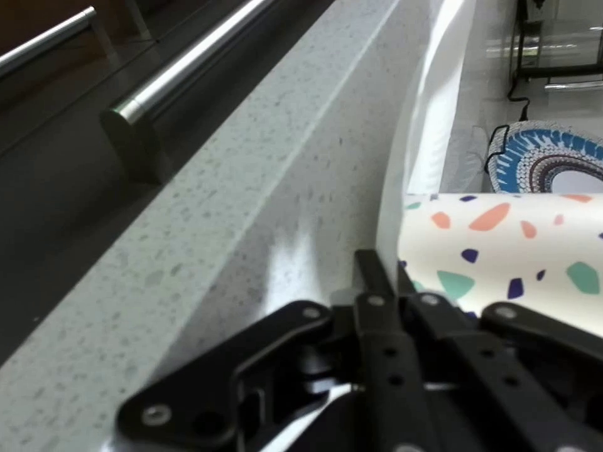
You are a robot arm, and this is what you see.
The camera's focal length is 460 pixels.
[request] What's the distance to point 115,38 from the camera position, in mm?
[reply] Approximately 355 mm.
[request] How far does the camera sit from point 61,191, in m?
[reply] Its depth is about 0.216 m.
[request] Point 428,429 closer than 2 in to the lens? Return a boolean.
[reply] False
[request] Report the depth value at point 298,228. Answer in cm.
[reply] Estimated at 15.2 cm.
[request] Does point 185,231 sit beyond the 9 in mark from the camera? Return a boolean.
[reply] False
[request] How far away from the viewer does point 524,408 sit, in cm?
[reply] 7.9 cm or so.
